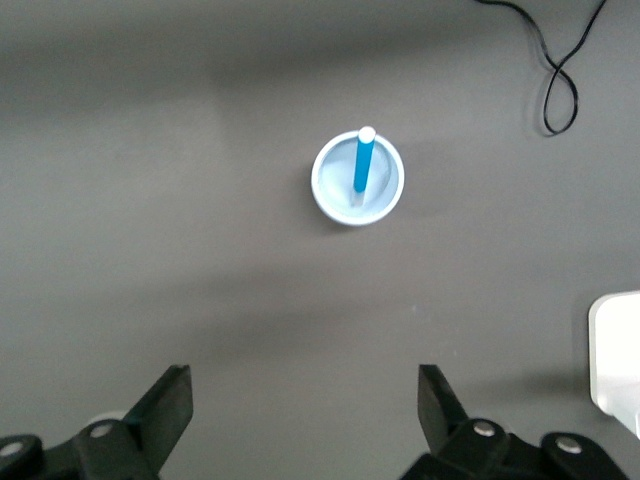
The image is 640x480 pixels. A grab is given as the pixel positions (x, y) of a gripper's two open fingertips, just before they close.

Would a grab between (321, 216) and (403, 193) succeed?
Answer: Yes

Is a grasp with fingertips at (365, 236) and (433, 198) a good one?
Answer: No

